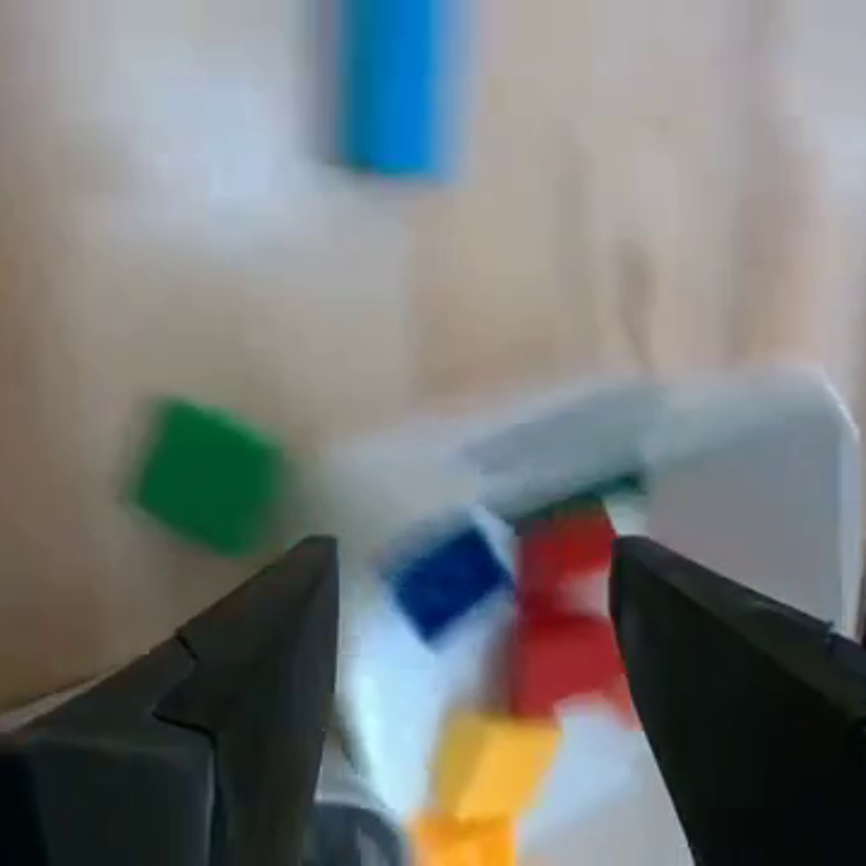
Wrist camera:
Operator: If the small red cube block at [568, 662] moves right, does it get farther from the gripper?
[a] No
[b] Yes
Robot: b
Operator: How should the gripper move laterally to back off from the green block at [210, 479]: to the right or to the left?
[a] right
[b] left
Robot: a
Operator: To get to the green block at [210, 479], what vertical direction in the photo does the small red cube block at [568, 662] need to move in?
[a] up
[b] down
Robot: a
